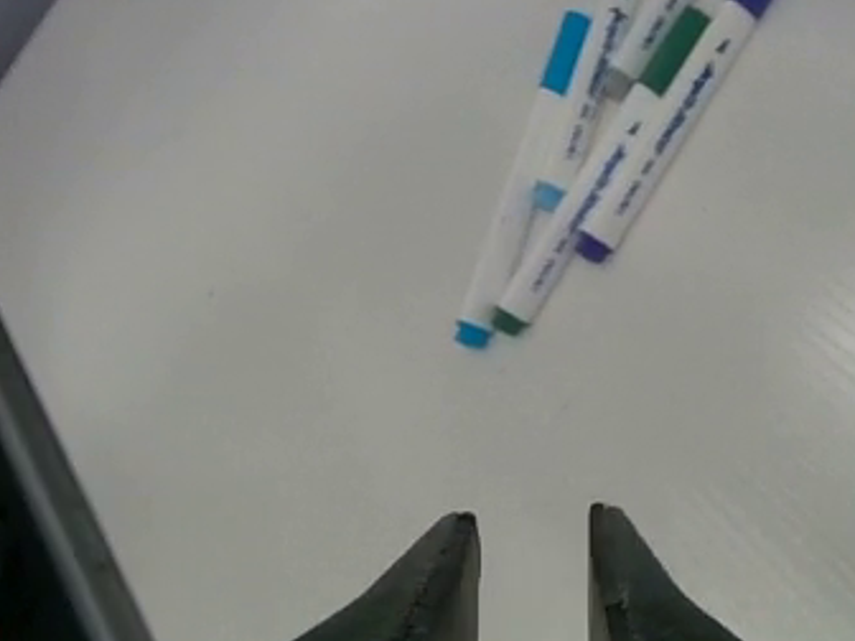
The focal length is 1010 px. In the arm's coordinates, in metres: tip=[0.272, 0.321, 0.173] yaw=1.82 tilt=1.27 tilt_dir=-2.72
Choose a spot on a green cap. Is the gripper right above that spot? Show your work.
Green cap: pixel (683, 36)
Spot straight below the gripper: (813, 631)
Gap right in the picture ≈ -0.020 m
Gap up in the picture ≈ 0.187 m
Picture right, in the arm's axes = (cos(yaw), sin(yaw)) = (cos(1.82), sin(1.82)) = (-0.247, 0.969)
Picture up, in the arm's axes = (-sin(yaw), cos(yaw)) = (-0.969, -0.247)
Move = gap right × picture right + gap up × picture up = -0.020 × (-0.247, 0.969) + 0.187 × (-0.969, -0.247) = (-0.176, -0.066) m
Target = tip + move = (0.272, 0.321) + (-0.176, -0.066) = (0.096, 0.255) m
Distance to move = √((-0.176)² + (-0.066)²) = 0.188 m
Lined up (within 0.02 m)? 0.188 ≥ 0.02, so no
